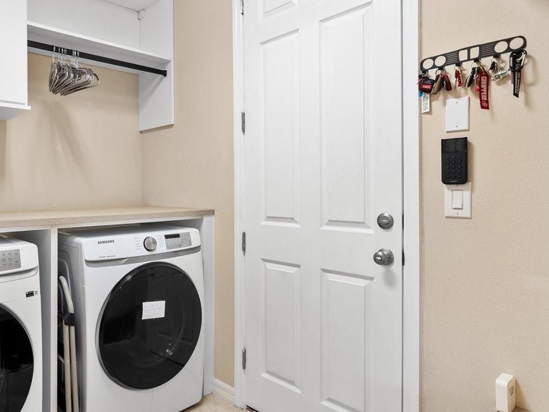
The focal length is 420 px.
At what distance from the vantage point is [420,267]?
161 cm

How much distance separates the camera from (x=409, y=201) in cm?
161

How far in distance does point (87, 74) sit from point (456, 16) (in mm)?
1678

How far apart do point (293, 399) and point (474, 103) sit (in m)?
1.44

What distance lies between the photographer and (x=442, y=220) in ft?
5.12

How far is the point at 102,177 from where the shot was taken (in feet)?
8.49

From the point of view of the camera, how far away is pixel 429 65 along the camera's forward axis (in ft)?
5.10

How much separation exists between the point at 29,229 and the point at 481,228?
1611 millimetres

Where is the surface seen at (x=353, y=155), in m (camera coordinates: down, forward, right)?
(-0.21, 1.75, 0.30)

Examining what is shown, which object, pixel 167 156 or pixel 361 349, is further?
pixel 167 156

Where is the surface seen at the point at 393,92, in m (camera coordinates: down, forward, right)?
(-0.42, 1.64, 0.42)

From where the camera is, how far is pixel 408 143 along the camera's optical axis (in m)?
1.61

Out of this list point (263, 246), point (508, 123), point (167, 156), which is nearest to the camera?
point (508, 123)

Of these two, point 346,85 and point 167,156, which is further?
point 167,156

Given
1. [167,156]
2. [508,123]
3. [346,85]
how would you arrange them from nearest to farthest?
[508,123] → [346,85] → [167,156]

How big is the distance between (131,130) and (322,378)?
75.5 inches

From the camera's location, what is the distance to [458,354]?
1.54m

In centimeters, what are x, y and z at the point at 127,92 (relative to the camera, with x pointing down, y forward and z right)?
(-77, 270, -101)

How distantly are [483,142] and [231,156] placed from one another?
1142mm

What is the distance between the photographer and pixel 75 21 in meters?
2.34

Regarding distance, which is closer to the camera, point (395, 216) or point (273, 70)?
point (395, 216)

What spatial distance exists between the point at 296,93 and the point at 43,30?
51.1 inches

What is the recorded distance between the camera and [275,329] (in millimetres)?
2048
